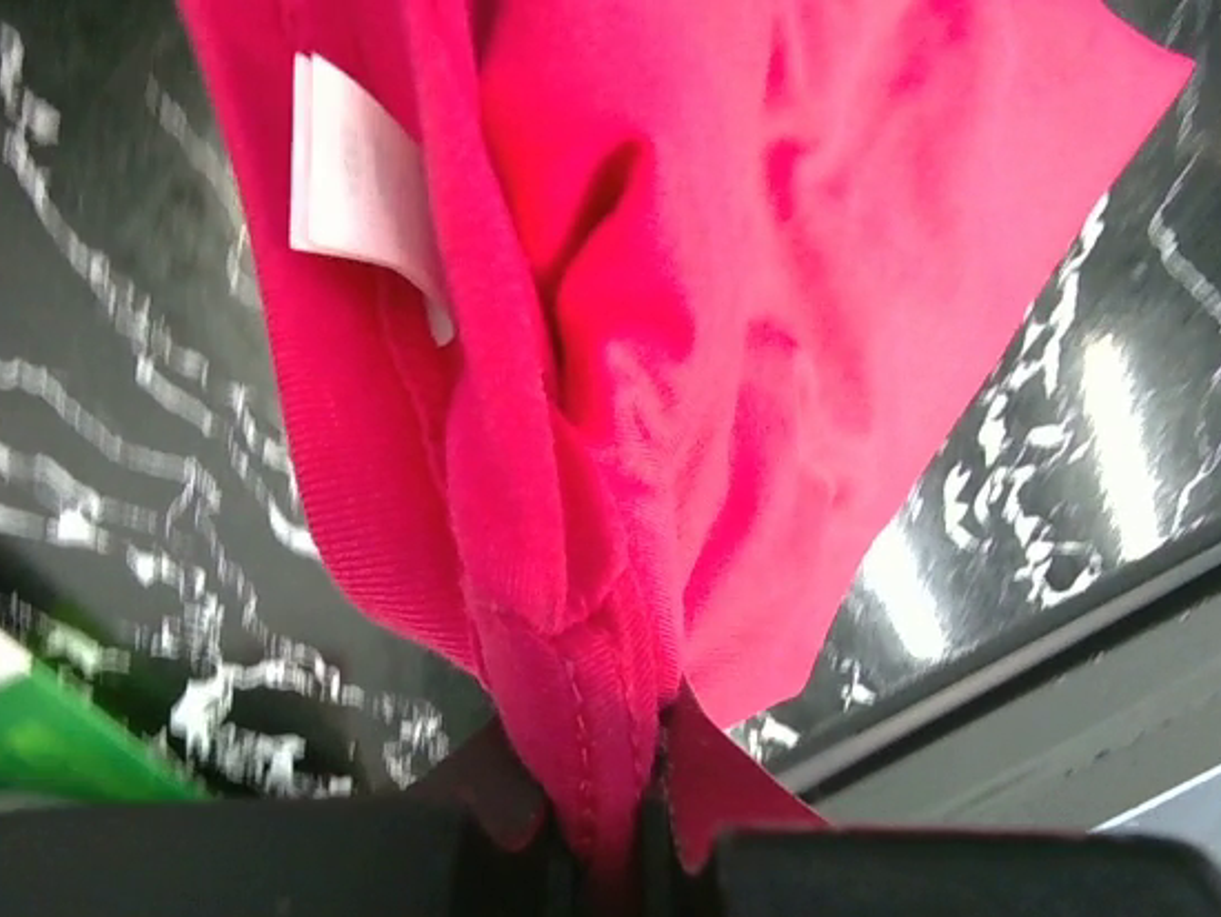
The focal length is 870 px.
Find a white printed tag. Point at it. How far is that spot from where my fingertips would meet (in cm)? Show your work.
Where the fingertips would meet: pixel (615, 653), depth ≈ 14.9 cm
White printed tag: pixel (360, 205), depth ≈ 9.9 cm
Ahead = object depth - fingertip depth = 9.9 - 14.9 = -5.0 cm
Right of the fingertips ≈ -2.9 cm
Down from the fingertips ≈ -5.8 cm
Distance = √(ahead² + right² + down²) = √((-5.0)² + (-2.9)² + (-5.8)²) = 8.2 cm
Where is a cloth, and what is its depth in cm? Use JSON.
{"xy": [842, 172], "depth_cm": 18.8}
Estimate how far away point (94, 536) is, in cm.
23.2
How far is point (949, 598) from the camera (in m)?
0.315
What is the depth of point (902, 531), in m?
0.292
